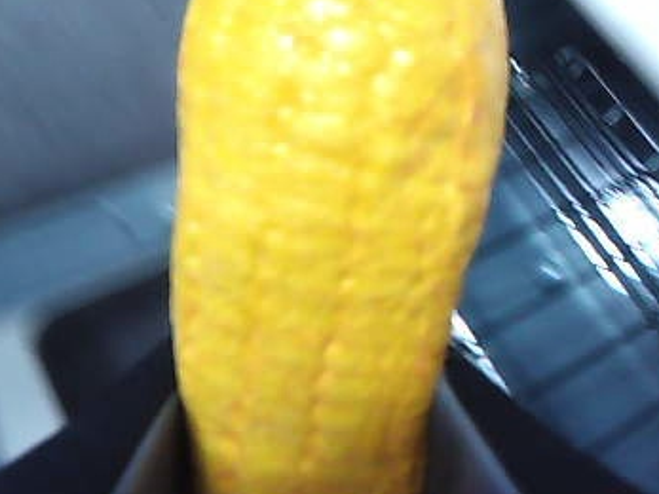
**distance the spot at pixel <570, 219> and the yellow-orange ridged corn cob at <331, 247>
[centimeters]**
30.0

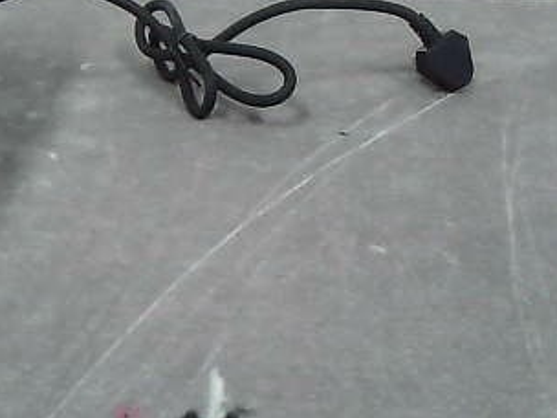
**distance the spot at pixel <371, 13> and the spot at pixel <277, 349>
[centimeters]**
42.9

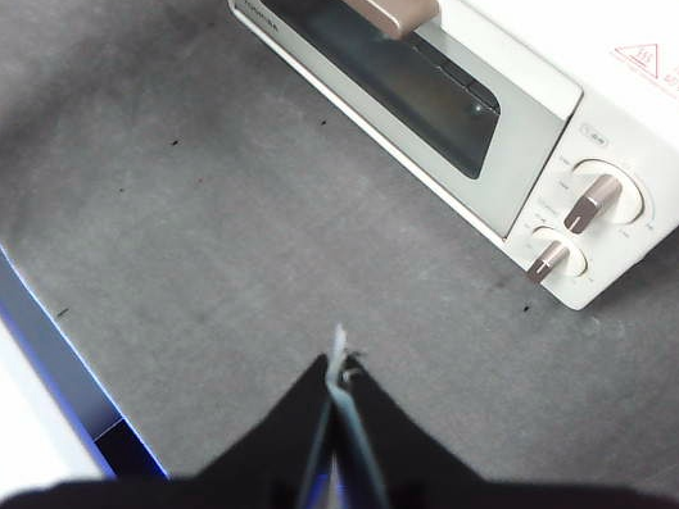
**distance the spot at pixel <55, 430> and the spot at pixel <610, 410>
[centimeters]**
36.9

